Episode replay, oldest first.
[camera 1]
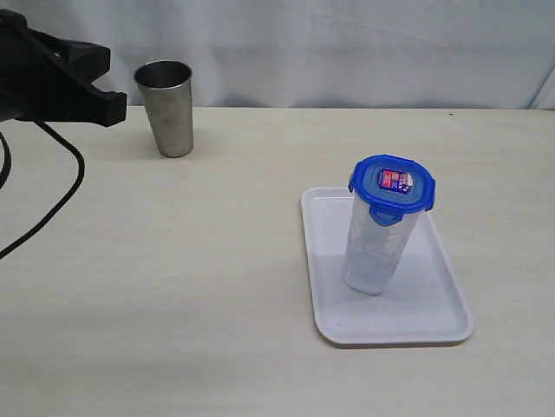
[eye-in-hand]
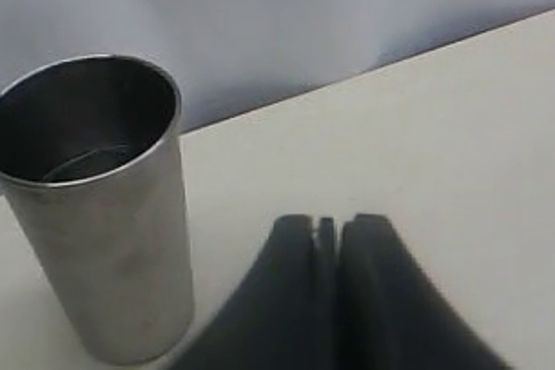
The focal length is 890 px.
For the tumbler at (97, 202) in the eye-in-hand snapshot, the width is 3 in.
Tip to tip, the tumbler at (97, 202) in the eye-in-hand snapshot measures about 6 in.
